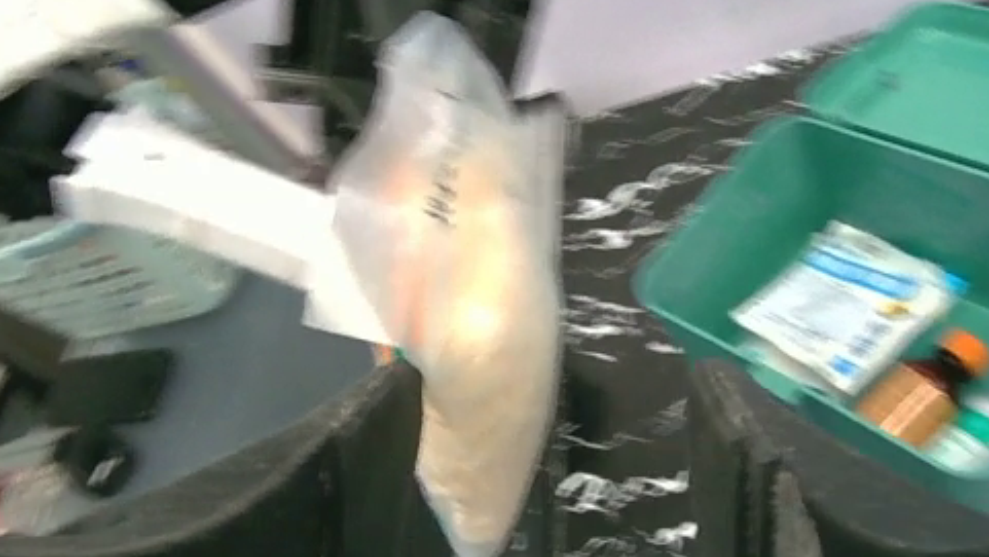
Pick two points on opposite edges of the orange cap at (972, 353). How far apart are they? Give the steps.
True size ≈ 2.8 cm
Opposite edges: (949, 333), (988, 367)
Size in the image = √((988 − 949)² + (367 − 333)²) = 52 px
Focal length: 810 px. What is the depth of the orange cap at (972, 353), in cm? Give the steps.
Depth = focal length × true size ÷ size in the image = 810 × 2.8 ÷ 52 = 43.6 cm
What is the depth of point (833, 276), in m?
0.52
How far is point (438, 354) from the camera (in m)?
0.14
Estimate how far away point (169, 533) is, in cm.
7.0
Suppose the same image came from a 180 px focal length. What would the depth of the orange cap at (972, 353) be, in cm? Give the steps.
Depth = focal length × true size ÷ size in the image = 180 × 2.8 ÷ 52 = 9.7 cm
